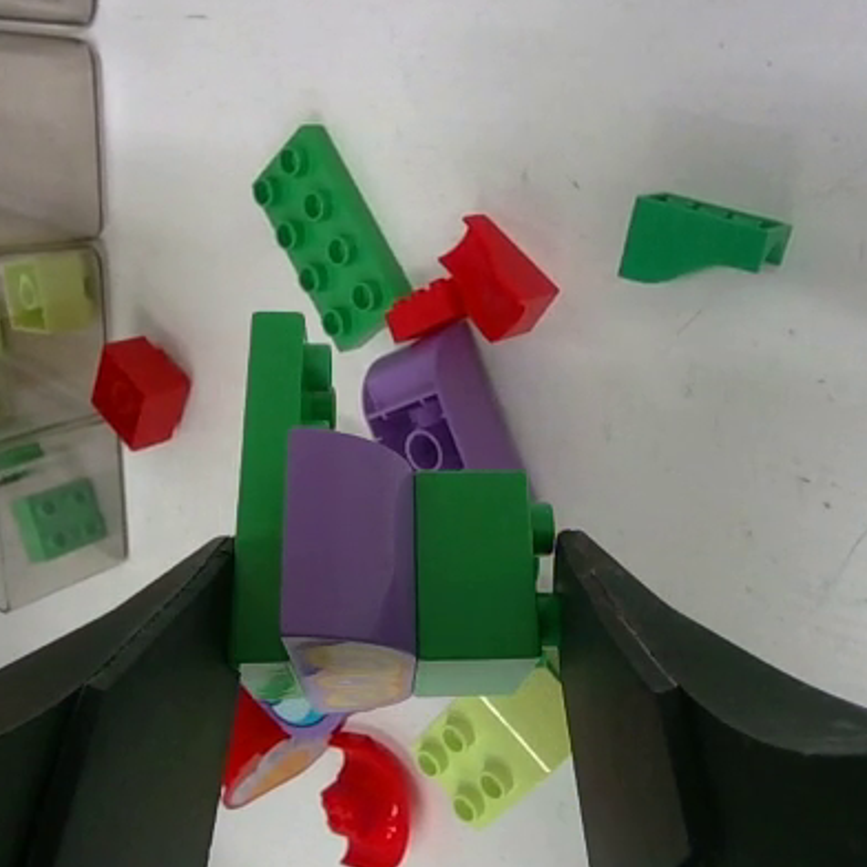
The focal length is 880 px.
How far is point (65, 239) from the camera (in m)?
0.344
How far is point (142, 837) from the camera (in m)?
0.094
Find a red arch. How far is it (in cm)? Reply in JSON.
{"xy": [363, 799], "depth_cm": 32.6}
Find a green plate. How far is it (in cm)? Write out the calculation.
Position in the image: (330, 235)
Opposite edges: (281, 146), (379, 329)
Size in pixels = √((379 - 281)² + (329 - 146)²) = 208 px
Real size ≈ 6.3 cm
Distance from the camera = focal length · real size / size in pixels = 880 · 6.3 / 208 = 26.7 cm
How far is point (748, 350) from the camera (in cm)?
20.5
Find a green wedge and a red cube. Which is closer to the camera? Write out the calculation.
Green wedge: at (706, 237), depth ≈ 19.1 cm
Red cube: at (140, 390), depth ≈ 32.9 cm
Depths: 19.1 < 32.9
Closer to the camera: green wedge
